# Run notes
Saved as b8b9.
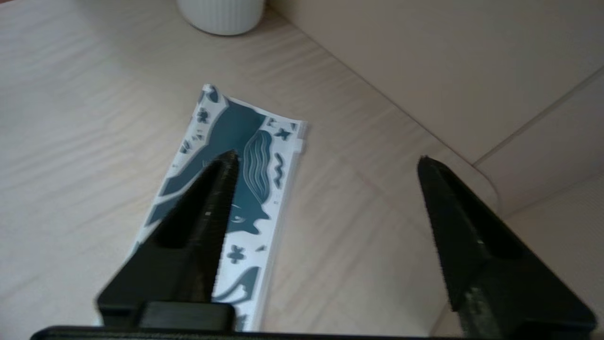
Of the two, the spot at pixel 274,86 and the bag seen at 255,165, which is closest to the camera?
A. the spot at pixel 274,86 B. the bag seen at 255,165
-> B
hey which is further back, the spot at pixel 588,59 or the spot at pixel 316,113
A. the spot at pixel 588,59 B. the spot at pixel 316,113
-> B
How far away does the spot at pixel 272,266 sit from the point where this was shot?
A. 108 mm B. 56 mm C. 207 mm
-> C
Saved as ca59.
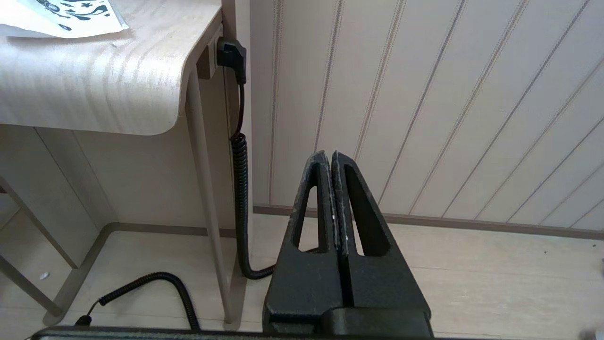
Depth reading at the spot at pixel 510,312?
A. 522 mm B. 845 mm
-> B
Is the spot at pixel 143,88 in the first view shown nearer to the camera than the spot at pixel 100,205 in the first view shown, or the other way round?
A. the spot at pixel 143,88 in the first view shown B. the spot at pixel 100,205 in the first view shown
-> B
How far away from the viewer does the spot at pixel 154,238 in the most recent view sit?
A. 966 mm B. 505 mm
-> A
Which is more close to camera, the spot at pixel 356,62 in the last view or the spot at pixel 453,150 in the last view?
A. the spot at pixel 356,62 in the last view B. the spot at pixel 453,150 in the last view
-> A
